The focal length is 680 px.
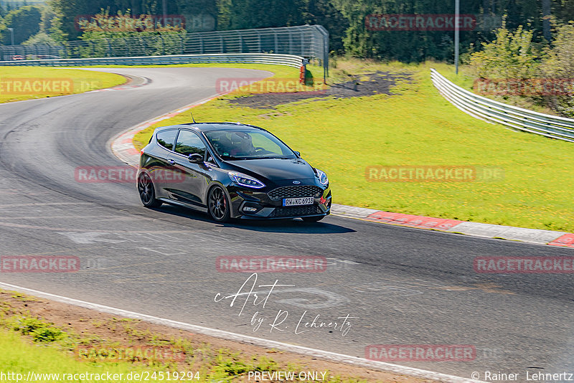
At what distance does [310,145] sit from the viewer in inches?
910

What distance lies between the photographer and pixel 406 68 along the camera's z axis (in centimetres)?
4988

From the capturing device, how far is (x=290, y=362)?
6.02m

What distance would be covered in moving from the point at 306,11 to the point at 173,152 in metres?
64.1

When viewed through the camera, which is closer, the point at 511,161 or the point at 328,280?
the point at 328,280

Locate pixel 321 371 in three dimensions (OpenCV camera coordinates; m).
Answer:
(0.30, 1.54, 5.81)

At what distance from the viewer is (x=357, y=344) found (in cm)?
655

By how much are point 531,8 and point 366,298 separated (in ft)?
186

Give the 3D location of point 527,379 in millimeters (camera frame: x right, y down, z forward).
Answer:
(2033, 1590, 5746)

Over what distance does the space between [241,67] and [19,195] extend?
39.5m

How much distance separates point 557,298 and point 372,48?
62681 millimetres

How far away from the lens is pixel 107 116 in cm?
2775

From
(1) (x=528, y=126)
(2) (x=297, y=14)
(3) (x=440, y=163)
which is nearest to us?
(3) (x=440, y=163)

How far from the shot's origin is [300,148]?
2233 cm

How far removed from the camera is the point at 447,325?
7.04 metres

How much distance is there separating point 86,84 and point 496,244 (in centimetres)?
3273

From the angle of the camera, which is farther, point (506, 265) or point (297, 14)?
point (297, 14)

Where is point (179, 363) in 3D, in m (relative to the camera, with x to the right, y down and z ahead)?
(-0.92, 1.48, 5.83)

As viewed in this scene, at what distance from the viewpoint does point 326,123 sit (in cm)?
2780

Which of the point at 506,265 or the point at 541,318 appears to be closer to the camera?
the point at 541,318

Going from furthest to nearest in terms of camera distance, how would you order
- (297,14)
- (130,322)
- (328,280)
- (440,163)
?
(297,14) > (440,163) > (328,280) > (130,322)

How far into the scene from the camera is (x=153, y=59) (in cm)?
6262

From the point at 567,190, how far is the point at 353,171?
18.6ft
